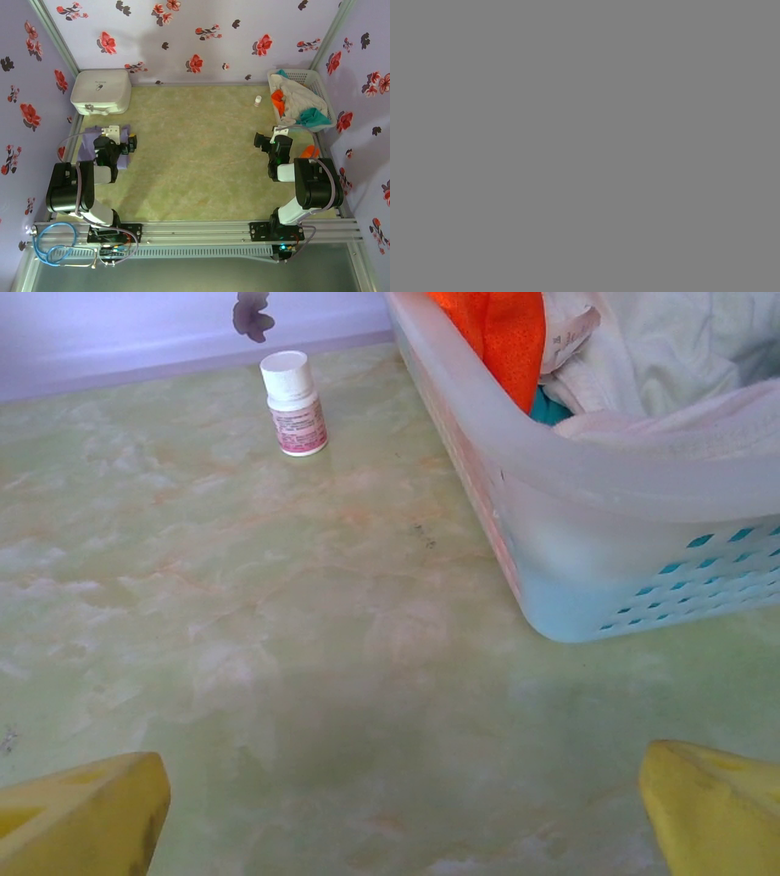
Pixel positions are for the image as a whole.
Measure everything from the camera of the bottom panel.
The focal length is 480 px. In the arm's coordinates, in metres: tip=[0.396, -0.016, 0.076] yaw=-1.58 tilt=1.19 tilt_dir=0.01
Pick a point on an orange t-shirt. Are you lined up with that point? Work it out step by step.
Orange t-shirt: at (500, 328)
Going straight down, the gripper lands at: (417, 855)
Error right in the picture ≈ 0.036 m
Error up in the picture ≈ 0.117 m
Picture right, in the arm's axes = (cos(yaw), sin(yaw)) = (cos(-1.58), sin(-1.58)) = (-0.009, -1.000)
Picture up, in the arm's axes = (-sin(yaw), cos(yaw)) = (1.000, -0.009)
Move = error right · picture right + error up · picture up = 0.036 · (-0.009, -1.000) + 0.117 · (1.000, -0.009) = (0.117, -0.037) m
Target = tip + move = (0.396, -0.016) + (0.117, -0.037) = (0.513, -0.053) m
Distance to move = √(0.117² + (-0.037)²) = 0.123 m
Lined up (within 0.02 m)? 0.123 ≥ 0.02, so no
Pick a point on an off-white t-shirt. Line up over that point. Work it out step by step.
Off-white t-shirt: at (658, 354)
Going straight down, the gripper lands at: (417, 855)
Error right in the picture ≈ 0.093 m
Error up in the picture ≈ 0.130 m
Picture right, in the arm's axes = (cos(yaw), sin(yaw)) = (cos(-1.58), sin(-1.58)) = (-0.009, -1.000)
Picture up, in the arm's axes = (-sin(yaw), cos(yaw)) = (1.000, -0.009)
Move = error right · picture right + error up · picture up = 0.093 · (-0.009, -1.000) + 0.130 · (1.000, -0.009) = (0.129, -0.094) m
Target = tip + move = (0.396, -0.016) + (0.129, -0.094) = (0.525, -0.110) m
Distance to move = √(0.129² + (-0.094)²) = 0.160 m
Lined up before the move (within 0.02 m)? 0.160 ≥ 0.02, so no
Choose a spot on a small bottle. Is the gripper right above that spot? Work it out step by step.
Small bottle: at (294, 404)
Going straight down, the gripper lands at: (417, 855)
Error right in the picture ≈ -0.054 m
Error up in the picture ≈ 0.208 m
Picture right, in the arm's axes = (cos(yaw), sin(yaw)) = (cos(-1.58), sin(-1.58)) = (-0.009, -1.000)
Picture up, in the arm's axes = (-sin(yaw), cos(yaw)) = (1.000, -0.009)
Move = error right · picture right + error up · picture up = -0.054 · (-0.009, -1.000) + 0.208 · (1.000, -0.009) = (0.208, 0.052) m
Target = tip + move = (0.396, -0.016) + (0.208, 0.052) = (0.604, 0.036) m
Distance to move = √(0.208² + 0.052²) = 0.214 m
Lined up (within 0.02 m)? 0.214 ≥ 0.02, so no
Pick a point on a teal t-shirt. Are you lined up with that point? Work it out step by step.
Teal t-shirt: at (551, 408)
Going straight down, the gripper lands at: (417, 855)
Error right in the picture ≈ 0.056 m
Error up in the picture ≈ 0.120 m
Picture right, in the arm's axes = (cos(yaw), sin(yaw)) = (cos(-1.58), sin(-1.58)) = (-0.009, -1.000)
Picture up, in the arm's axes = (-sin(yaw), cos(yaw)) = (1.000, -0.009)
Move = error right · picture right + error up · picture up = 0.056 · (-0.009, -1.000) + 0.120 · (1.000, -0.009) = (0.119, -0.057) m
Target = tip + move = (0.396, -0.016) + (0.119, -0.057) = (0.515, -0.073) m
Distance to move = √(0.119² + (-0.057)²) = 0.132 m
Lined up (within 0.02 m)? 0.132 ≥ 0.02, so no
